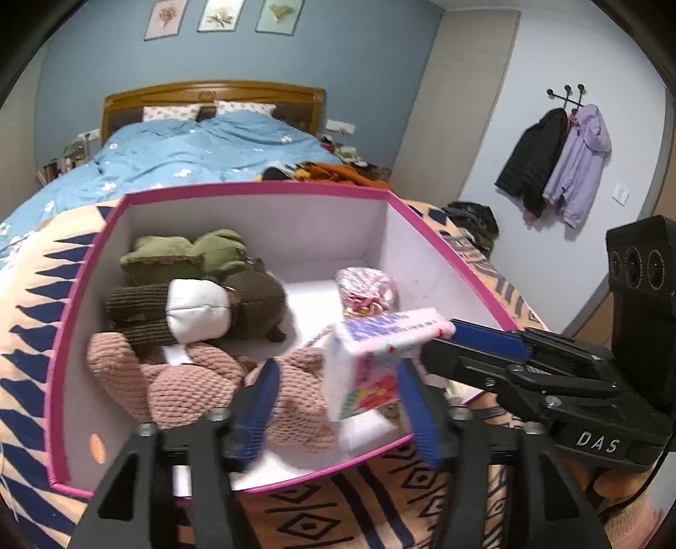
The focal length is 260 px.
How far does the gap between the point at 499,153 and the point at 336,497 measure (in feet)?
6.077

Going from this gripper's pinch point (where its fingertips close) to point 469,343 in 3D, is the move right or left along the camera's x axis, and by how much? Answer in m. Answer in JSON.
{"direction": "right", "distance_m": 0.078}

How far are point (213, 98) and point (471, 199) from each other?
6.413ft

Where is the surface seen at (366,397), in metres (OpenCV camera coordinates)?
(0.014, 0.051, 0.127)

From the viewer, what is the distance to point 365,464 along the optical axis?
0.170 m

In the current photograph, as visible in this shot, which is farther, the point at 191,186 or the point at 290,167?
the point at 290,167

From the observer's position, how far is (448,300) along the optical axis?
0.757 feet

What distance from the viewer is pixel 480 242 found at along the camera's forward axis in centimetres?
138.6

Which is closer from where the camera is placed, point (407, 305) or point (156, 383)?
point (156, 383)

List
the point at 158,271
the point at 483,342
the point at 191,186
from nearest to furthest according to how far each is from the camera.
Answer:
the point at 483,342 → the point at 158,271 → the point at 191,186

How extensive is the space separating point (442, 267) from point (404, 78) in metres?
2.376

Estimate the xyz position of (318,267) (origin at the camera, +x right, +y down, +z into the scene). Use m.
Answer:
(-0.026, -0.037, 0.316)

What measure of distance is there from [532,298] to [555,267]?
238mm

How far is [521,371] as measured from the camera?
87 millimetres

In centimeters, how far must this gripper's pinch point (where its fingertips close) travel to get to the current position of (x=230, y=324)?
9.7

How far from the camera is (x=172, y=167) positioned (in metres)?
0.662

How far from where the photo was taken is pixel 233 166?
0.921m

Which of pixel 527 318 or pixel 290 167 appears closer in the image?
pixel 527 318

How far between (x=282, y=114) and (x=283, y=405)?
2037 millimetres

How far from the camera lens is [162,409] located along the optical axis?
4.47 inches

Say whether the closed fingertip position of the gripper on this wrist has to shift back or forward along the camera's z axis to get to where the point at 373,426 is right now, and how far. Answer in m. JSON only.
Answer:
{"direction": "forward", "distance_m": 0.062}

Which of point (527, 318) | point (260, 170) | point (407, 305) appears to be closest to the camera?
point (407, 305)

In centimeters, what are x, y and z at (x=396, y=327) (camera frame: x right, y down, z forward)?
(2.8, 1.5, 12.9)

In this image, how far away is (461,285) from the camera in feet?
0.704

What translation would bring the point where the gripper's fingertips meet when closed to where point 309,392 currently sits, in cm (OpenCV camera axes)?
(-1.7, 1.9, 1.0)

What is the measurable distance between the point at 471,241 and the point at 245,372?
1.534 m

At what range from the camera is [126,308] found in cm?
12.9
